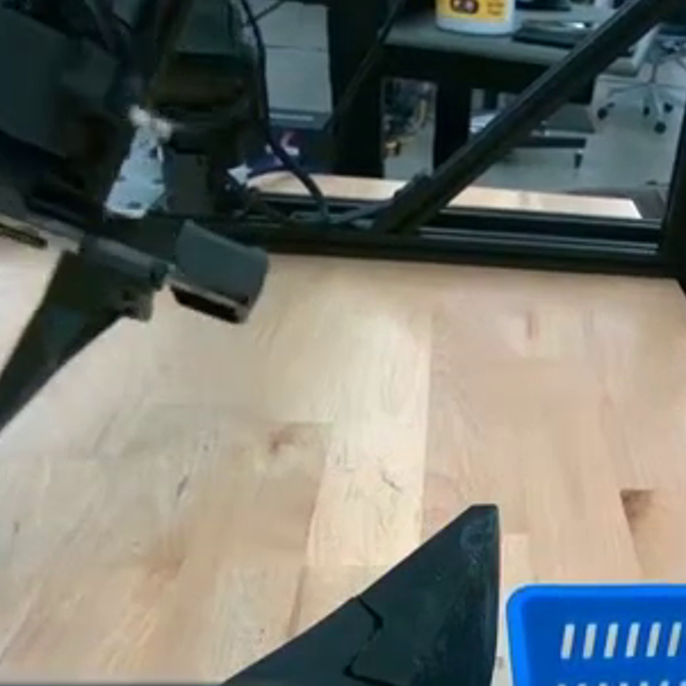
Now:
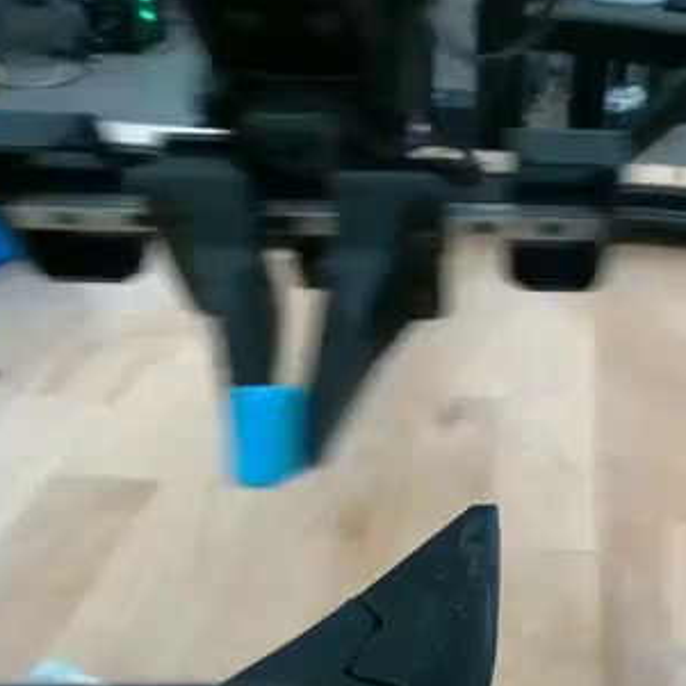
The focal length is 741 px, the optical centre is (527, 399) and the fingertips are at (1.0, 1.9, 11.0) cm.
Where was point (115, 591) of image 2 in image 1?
out of view
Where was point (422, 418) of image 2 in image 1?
[252, 443]
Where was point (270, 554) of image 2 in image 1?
[74, 591]
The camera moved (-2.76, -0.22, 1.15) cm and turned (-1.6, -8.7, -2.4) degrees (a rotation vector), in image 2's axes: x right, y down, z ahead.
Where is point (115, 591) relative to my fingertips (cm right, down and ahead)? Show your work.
In image 1: out of view, so can't triangulate
Depth ~ 26.4 cm
Right of the camera ~ -14.9 cm
Down from the camera ~ 6.9 cm
From the fingertips = (right, down, depth) - fingertips = (-14.9, 6.9, 26.4) - (1.0, 1.9, 11.0) = (-15.9, 5.0, 15.4) cm
Between the fingers? no
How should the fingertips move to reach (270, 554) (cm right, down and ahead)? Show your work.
In image 1: (74, 591)
Lens distortion: small
With the camera's turn undone = (74, 591) rotated by (1.6, 8.7, 2.4) degrees = (212, 540)
Parallax in x = 212 - 270 = -58 px
Pixels from centre = 212 - 527 = -315 px
Depth = (focal length * move right - pixels from centre * move ahead) / parallax = (741 * (-2.76) - (-315) * 1.15) / (-58) = (-2045.16 - (-362.25)) / (-58) = -1682.91 / (-58) = 29.0 cm
Right of the camera = (x - centre x) * depth / focal length = (270 - 527) * 29.0 / 741 = -10.1 cm
Down from the camera = (y - centre y) * depth / focal length = (554 - 399) * 29.0 / 741 = 6.1 cm
From the fingertips = (right, down, depth) - fingertips = (-10.1, 6.1, 29.0) - (1.0, 1.9, 11.0) = (-11.1, 4.2, 18.0) cm
Between the fingers? no
